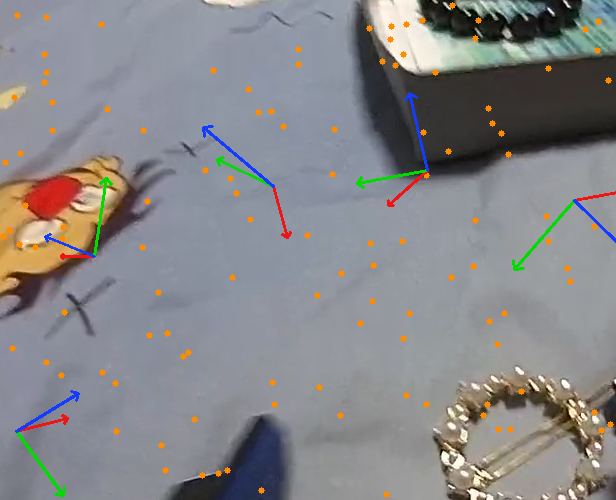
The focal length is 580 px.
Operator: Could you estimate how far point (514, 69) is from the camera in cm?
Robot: ~17.5 centimetres
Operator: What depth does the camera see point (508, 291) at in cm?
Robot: ~15.1 centimetres
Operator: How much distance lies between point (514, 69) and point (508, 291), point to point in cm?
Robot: ~7.6 centimetres
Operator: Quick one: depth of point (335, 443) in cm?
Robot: ~13.1 centimetres
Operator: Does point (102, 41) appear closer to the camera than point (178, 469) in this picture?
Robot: No
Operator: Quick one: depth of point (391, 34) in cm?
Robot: ~28.8 centimetres
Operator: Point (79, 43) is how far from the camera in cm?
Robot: ~36.1 centimetres
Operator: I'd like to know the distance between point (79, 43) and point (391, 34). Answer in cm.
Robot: ~21.6 centimetres
